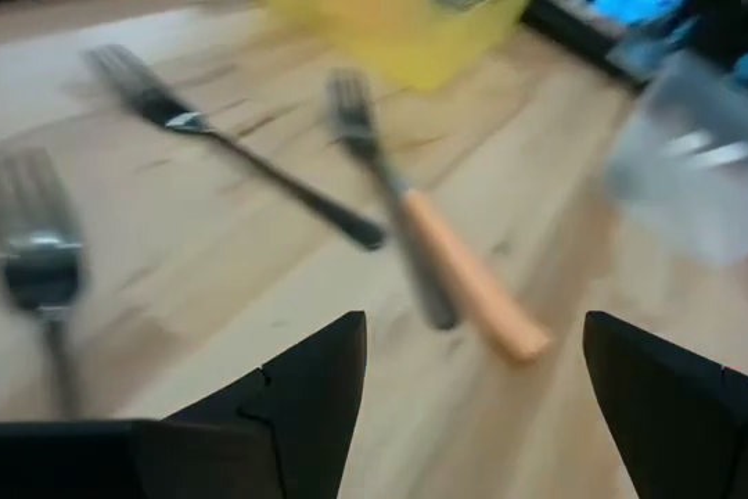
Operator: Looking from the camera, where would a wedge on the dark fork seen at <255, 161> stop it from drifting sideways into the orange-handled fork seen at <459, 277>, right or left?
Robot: Right.
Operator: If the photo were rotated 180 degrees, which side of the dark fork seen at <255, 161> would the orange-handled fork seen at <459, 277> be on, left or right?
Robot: Left.
